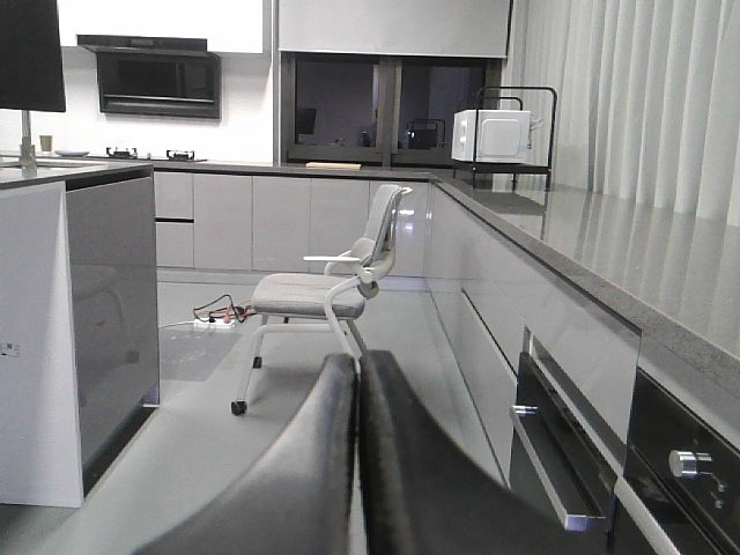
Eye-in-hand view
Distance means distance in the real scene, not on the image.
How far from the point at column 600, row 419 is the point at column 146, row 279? 1.58 m
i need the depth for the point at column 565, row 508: 1.02 m
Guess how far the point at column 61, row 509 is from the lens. 1.57 m
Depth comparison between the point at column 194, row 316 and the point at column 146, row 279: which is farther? The point at column 194, row 316
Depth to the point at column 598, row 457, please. 0.96 m
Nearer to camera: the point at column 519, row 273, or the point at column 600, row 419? The point at column 600, row 419
